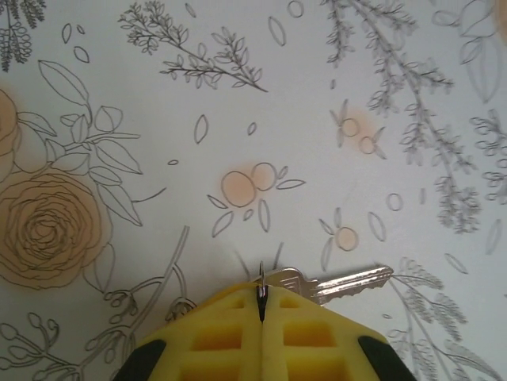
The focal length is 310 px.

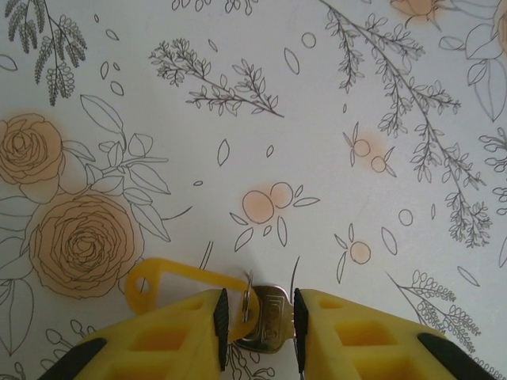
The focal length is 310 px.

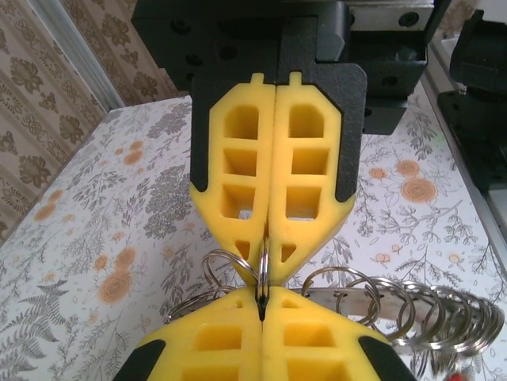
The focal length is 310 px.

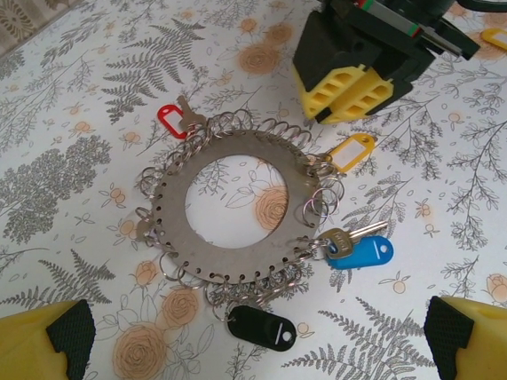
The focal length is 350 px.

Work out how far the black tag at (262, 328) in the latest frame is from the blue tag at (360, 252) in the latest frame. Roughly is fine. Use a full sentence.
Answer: The black tag at (262, 328) in the latest frame and the blue tag at (360, 252) in the latest frame sit about 9 cm from each other.
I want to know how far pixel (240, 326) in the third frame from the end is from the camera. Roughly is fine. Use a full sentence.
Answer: The camera sees pixel (240, 326) in the third frame from the end at a depth of 11 cm.
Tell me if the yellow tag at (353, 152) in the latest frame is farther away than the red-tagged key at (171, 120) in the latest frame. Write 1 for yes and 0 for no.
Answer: 0
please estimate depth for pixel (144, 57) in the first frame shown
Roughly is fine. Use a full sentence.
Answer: Pixel (144, 57) in the first frame shown appears at a camera distance of 11 cm.
